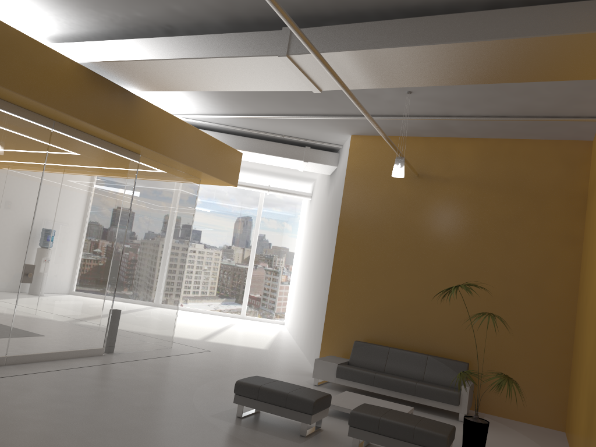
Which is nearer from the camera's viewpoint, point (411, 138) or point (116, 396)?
point (116, 396)

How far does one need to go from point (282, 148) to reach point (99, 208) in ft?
14.0

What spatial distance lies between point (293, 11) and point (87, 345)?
572 cm

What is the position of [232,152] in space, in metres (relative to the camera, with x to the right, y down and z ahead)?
(-1.28, -1.40, 10.13)

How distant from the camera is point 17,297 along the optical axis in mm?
6747

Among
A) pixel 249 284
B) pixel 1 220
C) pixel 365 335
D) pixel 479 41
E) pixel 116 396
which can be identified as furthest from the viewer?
pixel 249 284

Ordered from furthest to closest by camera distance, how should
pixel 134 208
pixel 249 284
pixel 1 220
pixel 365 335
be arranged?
pixel 249 284 > pixel 365 335 > pixel 134 208 > pixel 1 220

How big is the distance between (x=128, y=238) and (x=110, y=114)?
217 centimetres

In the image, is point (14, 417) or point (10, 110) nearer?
point (14, 417)

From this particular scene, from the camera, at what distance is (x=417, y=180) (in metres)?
9.20

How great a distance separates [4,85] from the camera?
580 cm

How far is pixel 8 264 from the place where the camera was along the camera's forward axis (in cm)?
659

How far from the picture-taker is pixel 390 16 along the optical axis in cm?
536

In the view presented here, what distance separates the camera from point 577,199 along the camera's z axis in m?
8.12

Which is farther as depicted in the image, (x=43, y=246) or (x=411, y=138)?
(x=411, y=138)

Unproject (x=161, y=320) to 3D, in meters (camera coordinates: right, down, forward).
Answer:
(-2.49, 1.77, 9.43)

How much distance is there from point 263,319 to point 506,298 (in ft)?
33.7

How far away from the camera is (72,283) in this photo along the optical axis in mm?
7539

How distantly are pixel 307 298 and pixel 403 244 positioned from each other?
13.0 ft

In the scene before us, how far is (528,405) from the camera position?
26.1ft

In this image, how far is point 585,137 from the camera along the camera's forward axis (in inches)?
317

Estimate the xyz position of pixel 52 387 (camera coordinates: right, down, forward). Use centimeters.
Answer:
(-285, 191, 599)

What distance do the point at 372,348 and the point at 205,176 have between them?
434 cm
